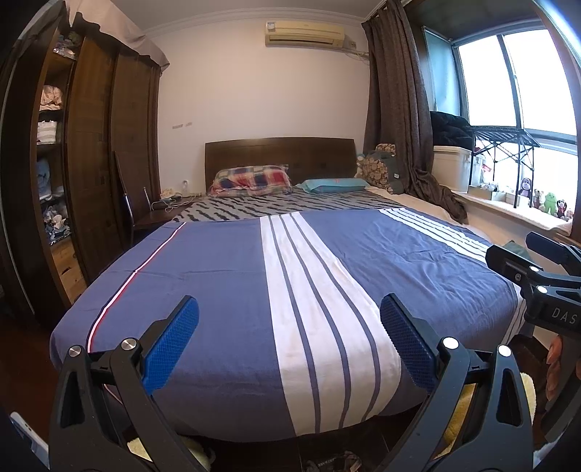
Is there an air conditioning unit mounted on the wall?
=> Yes, there is.
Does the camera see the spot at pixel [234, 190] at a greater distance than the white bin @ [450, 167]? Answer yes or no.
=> yes
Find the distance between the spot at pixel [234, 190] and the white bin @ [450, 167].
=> The distance is about 1.66 meters.
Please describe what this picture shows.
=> The picture shows a bedroom with a large bed covered by a blue sheet with white stripes, an open wardrobe on the left, a curtained window on the right, and black gripper parts in the foreground.
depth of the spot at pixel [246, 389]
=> 0.27 meters, roughly.
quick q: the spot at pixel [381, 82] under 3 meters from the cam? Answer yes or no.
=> yes
